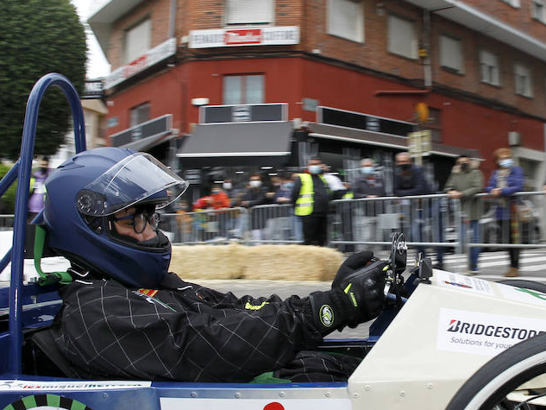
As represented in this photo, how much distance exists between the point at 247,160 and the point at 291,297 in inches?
762

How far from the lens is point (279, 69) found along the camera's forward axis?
22550mm

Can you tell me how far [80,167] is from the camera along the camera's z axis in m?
2.80

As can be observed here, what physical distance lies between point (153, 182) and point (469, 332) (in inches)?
52.2

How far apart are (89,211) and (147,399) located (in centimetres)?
76

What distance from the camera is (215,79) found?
23.2 m

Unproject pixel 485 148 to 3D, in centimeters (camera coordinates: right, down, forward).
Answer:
(822, -223, 2810)

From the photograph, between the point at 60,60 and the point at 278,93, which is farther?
the point at 60,60

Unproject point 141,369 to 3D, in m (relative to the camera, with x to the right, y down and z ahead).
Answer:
(-0.40, 0.51, 2.39)

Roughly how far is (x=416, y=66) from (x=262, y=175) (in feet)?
25.5

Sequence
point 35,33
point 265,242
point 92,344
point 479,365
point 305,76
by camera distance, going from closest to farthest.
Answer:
point 479,365
point 92,344
point 265,242
point 305,76
point 35,33

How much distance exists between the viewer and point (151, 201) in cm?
278

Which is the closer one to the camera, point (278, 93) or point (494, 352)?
point (494, 352)

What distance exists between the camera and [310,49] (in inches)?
892

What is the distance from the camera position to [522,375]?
1.70 m

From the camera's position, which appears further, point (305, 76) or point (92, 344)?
point (305, 76)

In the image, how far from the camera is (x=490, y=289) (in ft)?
7.02

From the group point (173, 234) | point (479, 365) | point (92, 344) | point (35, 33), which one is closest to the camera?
point (479, 365)

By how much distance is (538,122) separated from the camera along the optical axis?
31.8 metres

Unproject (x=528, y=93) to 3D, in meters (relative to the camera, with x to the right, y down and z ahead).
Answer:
(11.09, -4.89, 31.28)

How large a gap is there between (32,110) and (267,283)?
7.39 meters

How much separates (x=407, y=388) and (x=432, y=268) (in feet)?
1.34

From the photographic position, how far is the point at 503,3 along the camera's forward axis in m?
29.2
